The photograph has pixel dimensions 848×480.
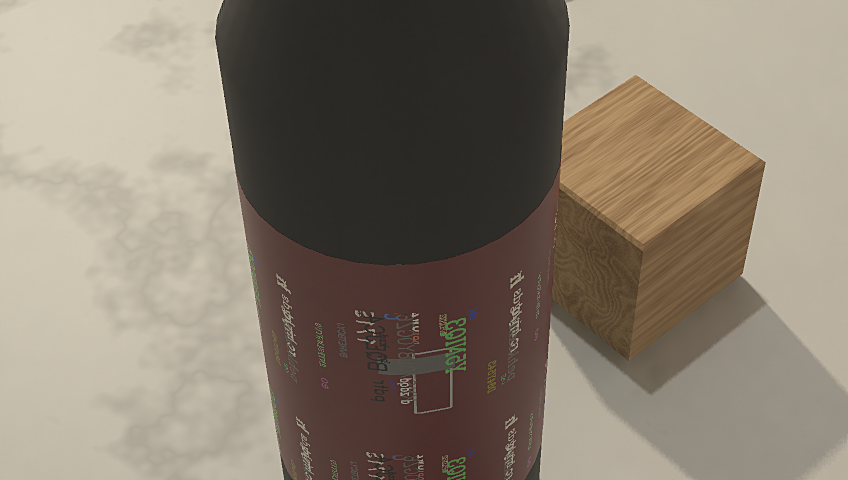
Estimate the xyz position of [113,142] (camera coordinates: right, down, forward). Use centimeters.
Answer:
(-11.7, -3.7, 57.2)

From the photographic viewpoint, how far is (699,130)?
1.605 feet

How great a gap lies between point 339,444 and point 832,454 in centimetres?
17.2

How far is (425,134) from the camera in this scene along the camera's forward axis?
301 mm

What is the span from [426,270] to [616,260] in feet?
0.499

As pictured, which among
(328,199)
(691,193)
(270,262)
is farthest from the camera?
(691,193)

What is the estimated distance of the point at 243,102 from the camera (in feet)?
1.029

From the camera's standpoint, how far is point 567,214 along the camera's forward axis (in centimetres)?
47.9

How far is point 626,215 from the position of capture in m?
0.465

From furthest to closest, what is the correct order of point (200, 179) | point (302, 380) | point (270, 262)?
point (200, 179) → point (302, 380) → point (270, 262)

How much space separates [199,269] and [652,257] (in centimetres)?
16.1

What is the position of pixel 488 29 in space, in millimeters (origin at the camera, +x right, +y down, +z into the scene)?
(13, -41, 298)

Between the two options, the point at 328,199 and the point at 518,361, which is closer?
the point at 328,199

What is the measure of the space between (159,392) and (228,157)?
0.356 ft

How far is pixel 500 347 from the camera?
362 mm

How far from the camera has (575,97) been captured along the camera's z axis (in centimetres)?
58.4

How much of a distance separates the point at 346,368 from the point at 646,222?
139 mm

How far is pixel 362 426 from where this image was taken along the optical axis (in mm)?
375

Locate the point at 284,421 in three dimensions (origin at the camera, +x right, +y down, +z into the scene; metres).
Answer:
(-0.037, 0.048, 0.401)

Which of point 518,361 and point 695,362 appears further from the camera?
point 695,362

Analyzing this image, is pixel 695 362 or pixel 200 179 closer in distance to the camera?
pixel 695 362

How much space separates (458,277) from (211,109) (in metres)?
0.270

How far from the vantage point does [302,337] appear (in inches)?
14.14
